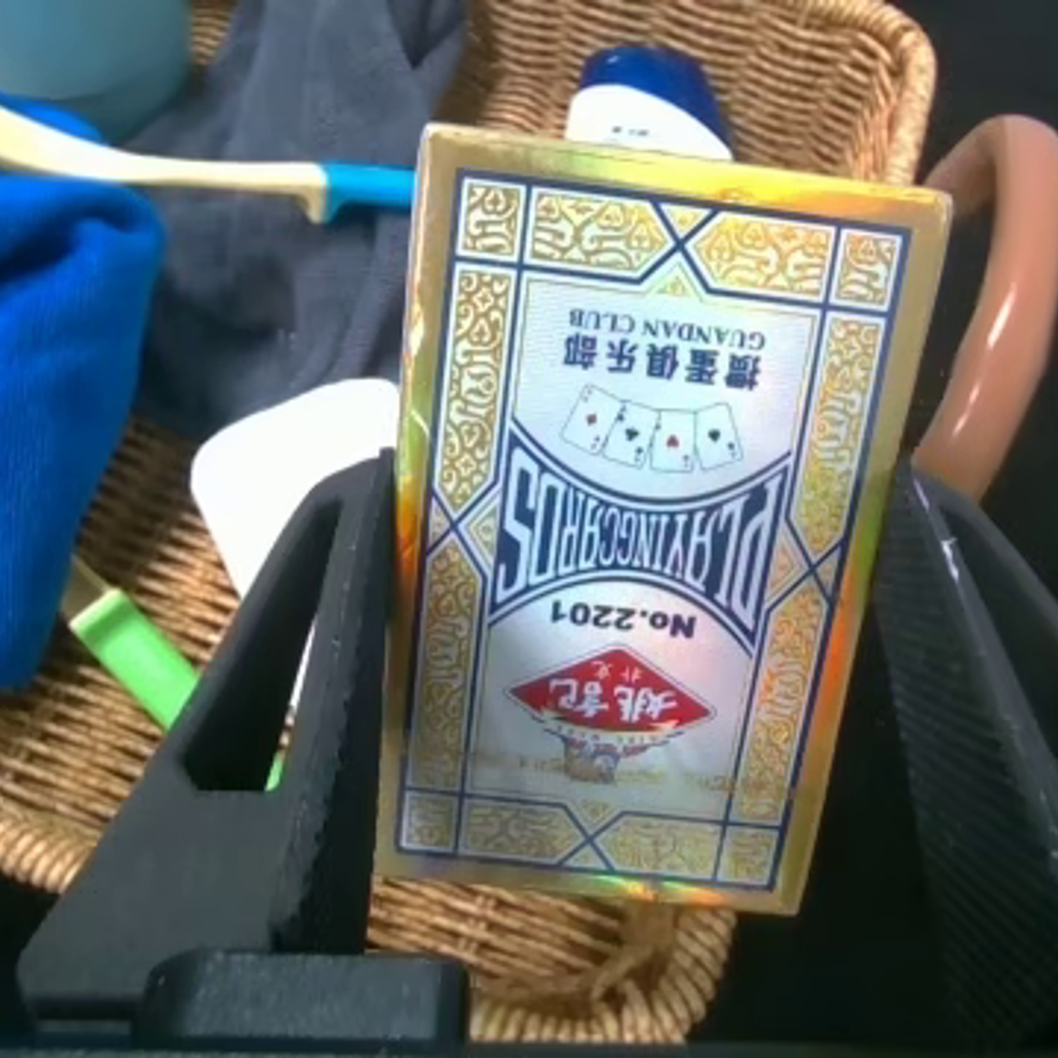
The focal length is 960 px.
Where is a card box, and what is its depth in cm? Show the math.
Pixel: (639, 515)
Edges: (616, 892), (687, 164)
Size in pixels = √((687 − 616)² + (892 − 164)²) = 731 px
Physical size ≈ 10.0 cm
Depth = focal length × physical size ÷ size in pixels = 960 × 10.0 ÷ 731 = 13.1 cm
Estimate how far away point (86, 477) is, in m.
0.213
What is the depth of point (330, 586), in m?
0.109
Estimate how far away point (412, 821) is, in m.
0.136
